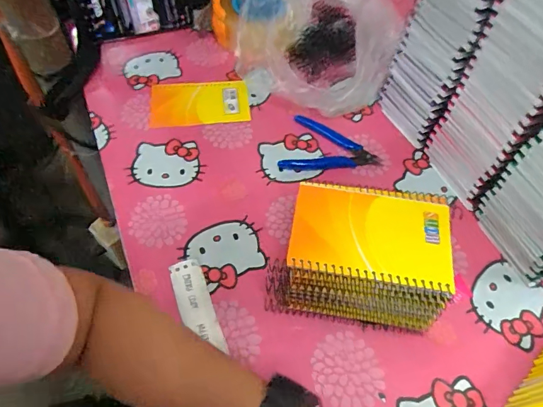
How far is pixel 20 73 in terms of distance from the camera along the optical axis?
577 mm

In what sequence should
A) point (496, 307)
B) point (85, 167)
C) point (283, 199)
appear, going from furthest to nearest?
point (85, 167)
point (283, 199)
point (496, 307)

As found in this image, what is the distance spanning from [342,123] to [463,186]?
17.0cm

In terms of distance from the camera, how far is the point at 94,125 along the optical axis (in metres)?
0.52

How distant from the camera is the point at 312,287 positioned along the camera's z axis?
0.35 metres

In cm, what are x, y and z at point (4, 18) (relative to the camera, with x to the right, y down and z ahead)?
(-33.2, -23.0, 50.6)

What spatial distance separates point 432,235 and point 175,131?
33.2 centimetres

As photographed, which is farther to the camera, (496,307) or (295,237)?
(496,307)

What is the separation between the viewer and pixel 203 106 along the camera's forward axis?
1.805 feet

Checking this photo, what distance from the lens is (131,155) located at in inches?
19.79

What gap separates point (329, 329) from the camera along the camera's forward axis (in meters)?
0.39

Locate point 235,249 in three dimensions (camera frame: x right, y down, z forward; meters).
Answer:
(-0.038, 0.049, 0.434)

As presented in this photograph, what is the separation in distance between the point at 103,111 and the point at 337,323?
406 millimetres

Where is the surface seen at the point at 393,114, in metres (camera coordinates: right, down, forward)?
(0.161, -0.117, 0.536)

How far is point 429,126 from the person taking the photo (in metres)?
0.49

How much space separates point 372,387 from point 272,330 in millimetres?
101

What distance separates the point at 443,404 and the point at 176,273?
275 millimetres

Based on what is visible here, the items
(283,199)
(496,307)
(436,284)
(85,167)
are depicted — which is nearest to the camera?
(436,284)

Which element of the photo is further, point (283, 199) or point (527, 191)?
point (283, 199)

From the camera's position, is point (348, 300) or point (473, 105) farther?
point (473, 105)

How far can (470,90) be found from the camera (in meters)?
0.42

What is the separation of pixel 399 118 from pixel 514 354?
0.30 m

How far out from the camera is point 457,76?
17.14 inches
